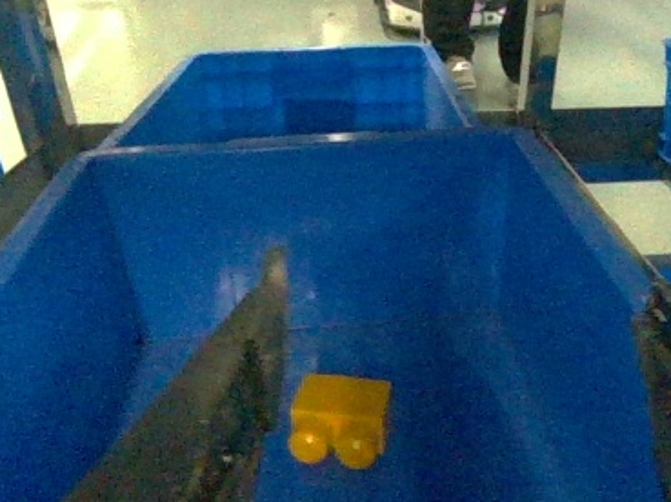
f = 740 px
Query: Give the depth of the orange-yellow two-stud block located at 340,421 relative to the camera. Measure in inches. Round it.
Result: approx. 19 inches
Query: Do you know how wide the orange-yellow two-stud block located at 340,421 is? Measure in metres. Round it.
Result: approx. 0.07 metres
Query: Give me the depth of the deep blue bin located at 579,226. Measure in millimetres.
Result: approx. 445 millimetres
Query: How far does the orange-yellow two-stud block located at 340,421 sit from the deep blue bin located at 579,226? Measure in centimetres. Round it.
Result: approx. 21 centimetres
